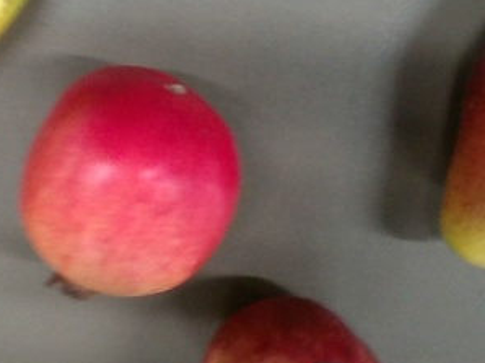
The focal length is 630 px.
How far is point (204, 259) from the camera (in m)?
0.21
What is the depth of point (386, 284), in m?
0.29
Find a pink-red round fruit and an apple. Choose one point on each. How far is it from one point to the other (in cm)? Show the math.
Pink-red round fruit: pixel (132, 165), depth ≈ 18.9 cm
Apple: pixel (262, 357), depth ≈ 23.1 cm
Gap across the image ≈ 8.4 cm
Depth gap = 23.1 − 18.9 = 4.2 cm
Straight-line distance = √(gap across the image² + depth gap²) = √(8.4² + 4.2²) = 9.4 cm
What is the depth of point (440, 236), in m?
0.28
